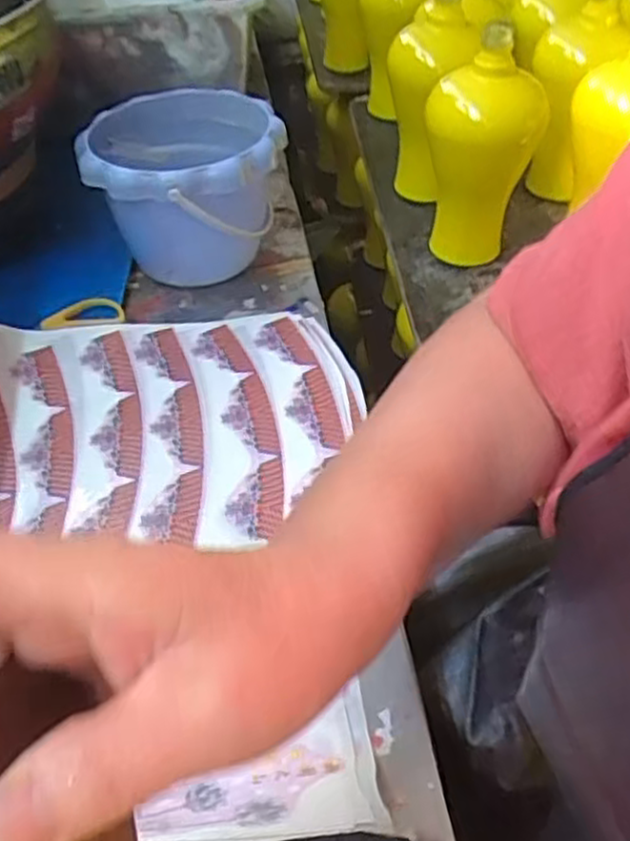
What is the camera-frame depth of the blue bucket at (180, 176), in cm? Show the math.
Edge pixels: (74, 142), (287, 142)
Actual size across the view ≈ 17.3 cm
Size in the image = 287 − 74 = 213 px
Focal length ≈ 750 px
Depth = focal length × actual size / size in the image = 750 × 17.3 / 213 = 60.9 cm
